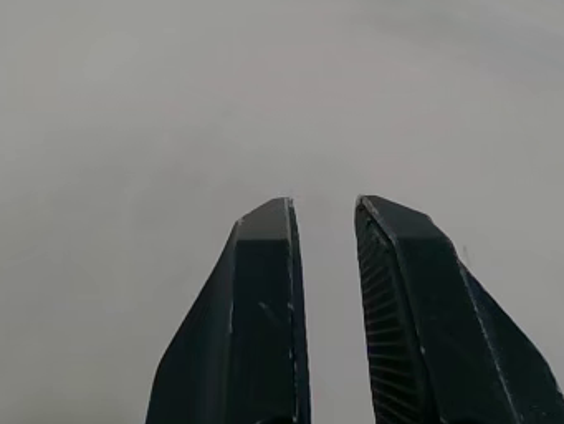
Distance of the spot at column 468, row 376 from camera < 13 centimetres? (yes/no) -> Yes
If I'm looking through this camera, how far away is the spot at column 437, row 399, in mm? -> Around 62 millimetres
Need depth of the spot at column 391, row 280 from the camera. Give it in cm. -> Around 7.5 centimetres
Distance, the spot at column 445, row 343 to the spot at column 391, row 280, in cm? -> Around 1.1 centimetres
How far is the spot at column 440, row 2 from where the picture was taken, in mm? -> Around 282 millimetres
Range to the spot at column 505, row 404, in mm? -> Around 63 millimetres
